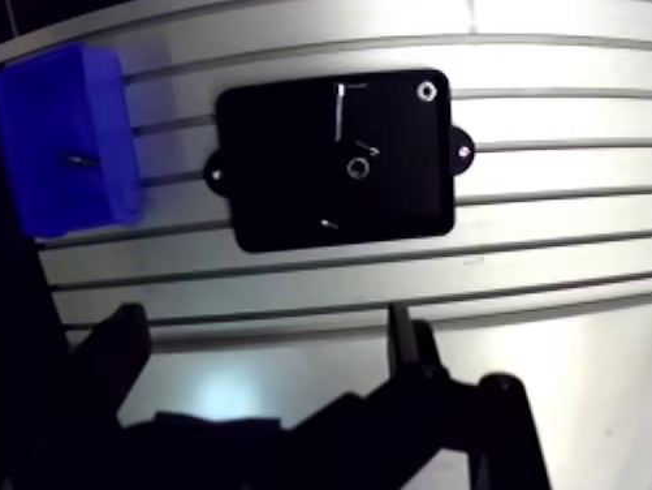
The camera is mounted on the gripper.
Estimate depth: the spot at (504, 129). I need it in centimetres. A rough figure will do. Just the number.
43
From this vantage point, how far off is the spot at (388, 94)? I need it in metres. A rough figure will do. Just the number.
0.42
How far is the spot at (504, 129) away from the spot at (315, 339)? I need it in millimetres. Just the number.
276
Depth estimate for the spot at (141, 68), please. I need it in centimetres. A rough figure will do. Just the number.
42
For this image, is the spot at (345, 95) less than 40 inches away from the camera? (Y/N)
Y.
